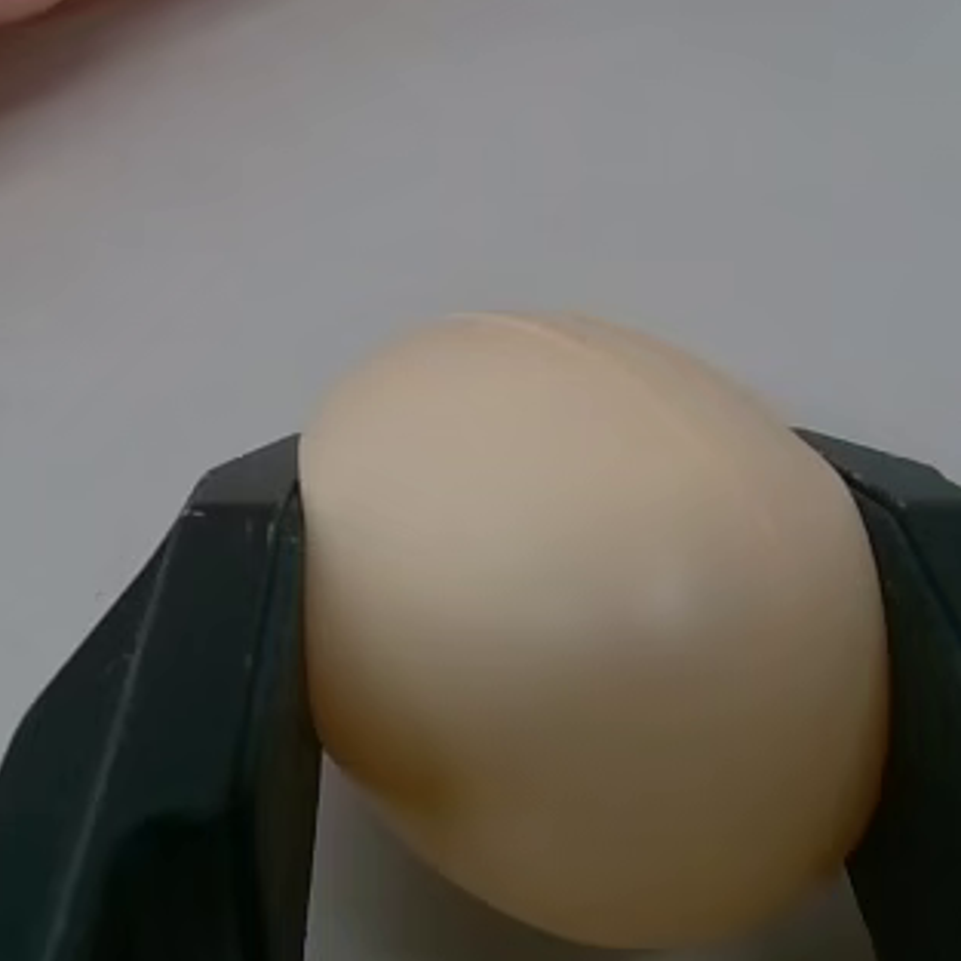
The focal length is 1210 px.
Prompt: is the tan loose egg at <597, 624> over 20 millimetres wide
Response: Yep

